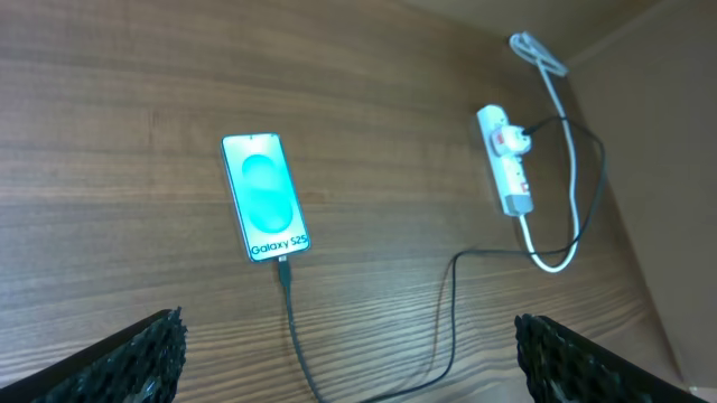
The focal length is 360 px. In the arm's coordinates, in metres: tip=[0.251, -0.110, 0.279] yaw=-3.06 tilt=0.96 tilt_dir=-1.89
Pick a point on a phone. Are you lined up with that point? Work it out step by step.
Phone: pixel (270, 214)
Spot straight below the gripper: (201, 345)
Gap right in the image ≈ 0.048 m
Gap up in the image ≈ 0.136 m
Image right, in the arm's axes = (cos(yaw), sin(yaw)) = (cos(-3.06), sin(-3.06)) = (-0.997, -0.082)
Image up, in the arm's axes = (-sin(yaw), cos(yaw)) = (0.082, -0.997)
Move = gap right × image right + gap up × image up = 0.048 × (-0.997, -0.082) + 0.136 × (0.082, -0.997) = (-0.037, -0.140) m
Goal = tip + move = (0.251, -0.110) + (-0.037, -0.140) = (0.214, -0.250) m
Distance to move = √((-0.037)² + (-0.140)²) = 0.145 m
Lined up (within 0.02 m)? 0.145 ≥ 0.02, so no
